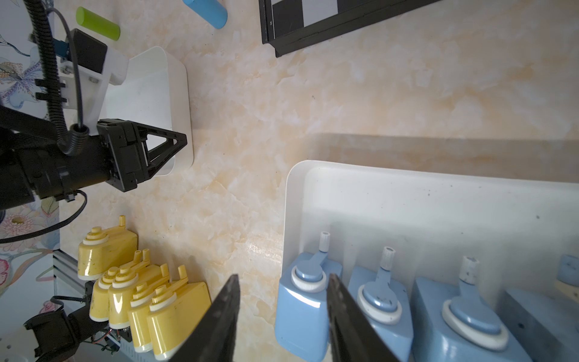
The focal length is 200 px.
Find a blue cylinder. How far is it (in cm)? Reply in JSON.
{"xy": [214, 13], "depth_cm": 28.0}
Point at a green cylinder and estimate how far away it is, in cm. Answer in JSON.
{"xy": [93, 21], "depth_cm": 36.8}
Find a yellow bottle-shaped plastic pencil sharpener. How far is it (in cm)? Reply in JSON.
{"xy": [107, 248], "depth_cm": 37.6}
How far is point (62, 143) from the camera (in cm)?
18.5
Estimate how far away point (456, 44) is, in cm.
19.2
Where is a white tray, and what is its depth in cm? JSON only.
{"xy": [509, 223], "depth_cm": 18.3}
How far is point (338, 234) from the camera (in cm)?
24.9
